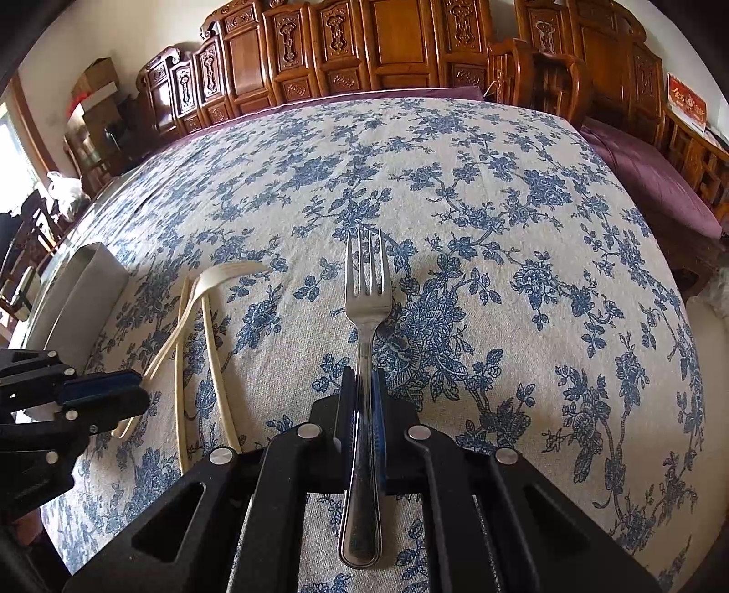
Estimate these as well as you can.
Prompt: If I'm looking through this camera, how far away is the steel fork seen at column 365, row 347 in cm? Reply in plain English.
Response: The depth of the steel fork seen at column 365, row 347 is 13.6 centimeters.

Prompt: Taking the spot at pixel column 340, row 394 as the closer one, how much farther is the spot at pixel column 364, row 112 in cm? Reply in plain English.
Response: The spot at pixel column 364, row 112 sits deeper in the scene than the spot at pixel column 340, row 394, by 26.1 centimeters.

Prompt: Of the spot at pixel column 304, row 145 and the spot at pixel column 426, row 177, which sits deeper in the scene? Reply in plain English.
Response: Ranking the spot at pixel column 304, row 145 and the spot at pixel column 426, row 177 by depth, the farther comes out as the spot at pixel column 304, row 145.

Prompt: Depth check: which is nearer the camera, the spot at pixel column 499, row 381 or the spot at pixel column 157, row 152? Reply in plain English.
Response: Comparing the spot at pixel column 499, row 381 with the spot at pixel column 157, row 152, the nearer to the camera is the spot at pixel column 499, row 381.

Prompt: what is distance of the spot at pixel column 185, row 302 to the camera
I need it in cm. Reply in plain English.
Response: Measured from the camera, the spot at pixel column 185, row 302 is 18.9 centimeters away.

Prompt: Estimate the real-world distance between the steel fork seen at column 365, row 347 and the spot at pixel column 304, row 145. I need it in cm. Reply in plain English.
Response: The steel fork seen at column 365, row 347 and the spot at pixel column 304, row 145 are 29.9 centimeters apart.

